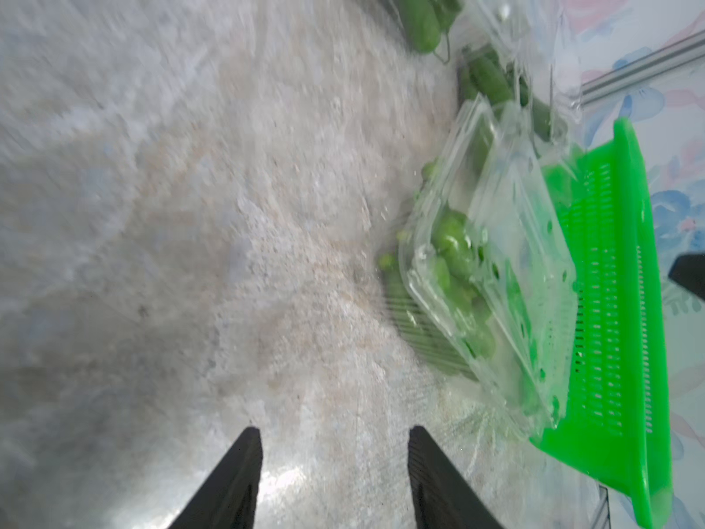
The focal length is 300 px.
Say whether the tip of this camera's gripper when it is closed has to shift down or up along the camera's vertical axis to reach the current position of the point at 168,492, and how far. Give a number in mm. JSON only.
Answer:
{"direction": "down", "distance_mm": 26}

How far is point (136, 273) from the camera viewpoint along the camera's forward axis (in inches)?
4.06

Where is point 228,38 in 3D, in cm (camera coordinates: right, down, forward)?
(-5.8, -9.8, 13.5)

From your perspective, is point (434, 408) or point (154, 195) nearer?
point (154, 195)

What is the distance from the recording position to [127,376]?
0.323 feet

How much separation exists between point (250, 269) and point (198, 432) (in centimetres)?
6.5

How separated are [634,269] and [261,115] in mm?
329

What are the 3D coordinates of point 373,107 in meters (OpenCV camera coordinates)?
(0.013, -0.098, 0.201)

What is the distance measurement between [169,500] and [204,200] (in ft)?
0.35

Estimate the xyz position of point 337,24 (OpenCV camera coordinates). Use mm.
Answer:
(-10, -139, 185)

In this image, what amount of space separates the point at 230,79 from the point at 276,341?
0.12m

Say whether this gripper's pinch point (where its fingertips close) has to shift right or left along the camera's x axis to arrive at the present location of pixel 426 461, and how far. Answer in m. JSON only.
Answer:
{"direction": "right", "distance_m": 0.025}

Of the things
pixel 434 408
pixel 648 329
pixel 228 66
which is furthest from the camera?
pixel 648 329

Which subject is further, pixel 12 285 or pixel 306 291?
pixel 306 291

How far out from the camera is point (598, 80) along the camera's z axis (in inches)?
24.30

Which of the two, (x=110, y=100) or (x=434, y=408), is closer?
(x=110, y=100)

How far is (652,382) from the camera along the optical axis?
0.42 metres

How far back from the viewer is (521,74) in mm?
254

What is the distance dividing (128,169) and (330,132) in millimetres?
105

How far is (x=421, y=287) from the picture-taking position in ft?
0.42

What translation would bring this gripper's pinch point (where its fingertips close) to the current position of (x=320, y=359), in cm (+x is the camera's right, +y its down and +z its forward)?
(-1.2, -0.5, 6.1)

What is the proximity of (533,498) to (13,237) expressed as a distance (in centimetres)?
46.0

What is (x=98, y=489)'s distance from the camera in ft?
0.30

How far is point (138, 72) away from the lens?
0.11m

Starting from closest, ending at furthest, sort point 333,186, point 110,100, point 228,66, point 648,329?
1. point 110,100
2. point 228,66
3. point 333,186
4. point 648,329

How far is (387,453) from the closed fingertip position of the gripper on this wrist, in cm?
10.9

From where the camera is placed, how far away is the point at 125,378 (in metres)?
0.10
